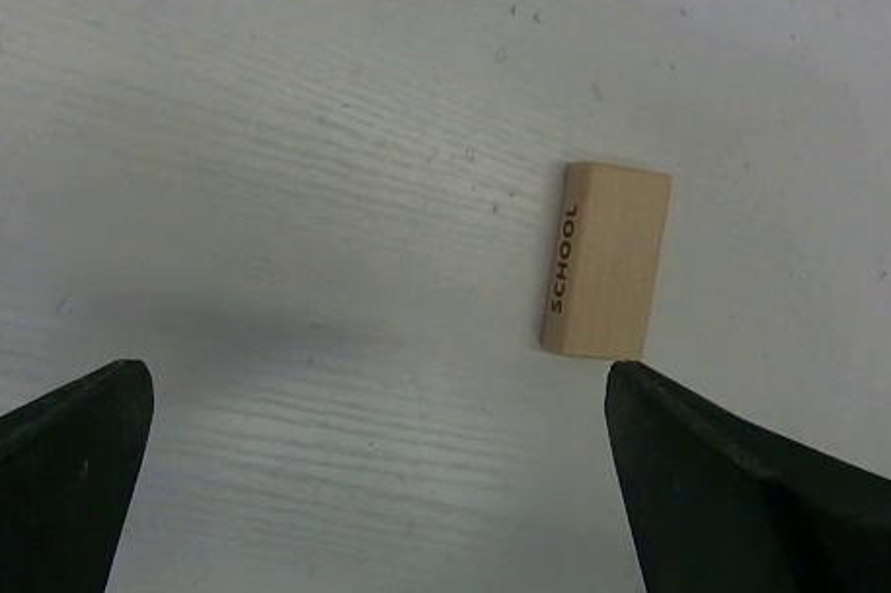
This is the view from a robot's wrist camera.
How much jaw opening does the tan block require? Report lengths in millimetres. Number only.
31
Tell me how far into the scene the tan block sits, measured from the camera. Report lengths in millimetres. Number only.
230
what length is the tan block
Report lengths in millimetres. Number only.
58
